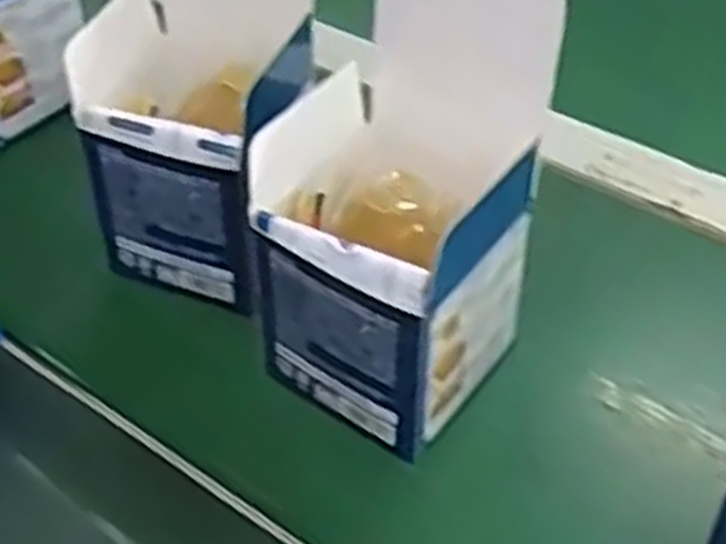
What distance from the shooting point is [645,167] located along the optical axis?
0.586 meters

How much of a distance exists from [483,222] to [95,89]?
203mm

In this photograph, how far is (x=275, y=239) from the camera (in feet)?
1.400

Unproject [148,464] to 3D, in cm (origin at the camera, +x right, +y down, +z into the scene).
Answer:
(-12.7, 11.3, 64.4)

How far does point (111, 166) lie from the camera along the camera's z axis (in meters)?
0.481

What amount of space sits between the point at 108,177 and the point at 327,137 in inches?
4.34

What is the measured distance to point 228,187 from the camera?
1.531 feet

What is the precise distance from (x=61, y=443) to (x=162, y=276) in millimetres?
142

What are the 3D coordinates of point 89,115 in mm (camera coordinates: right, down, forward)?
(-121, -69, 468)

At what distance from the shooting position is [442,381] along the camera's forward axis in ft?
1.465

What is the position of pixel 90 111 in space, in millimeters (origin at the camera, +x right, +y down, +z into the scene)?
(-120, -71, 467)

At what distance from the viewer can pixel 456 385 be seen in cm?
46.1

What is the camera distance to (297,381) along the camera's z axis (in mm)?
477

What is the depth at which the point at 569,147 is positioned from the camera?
576mm

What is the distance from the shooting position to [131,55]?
51.0 cm
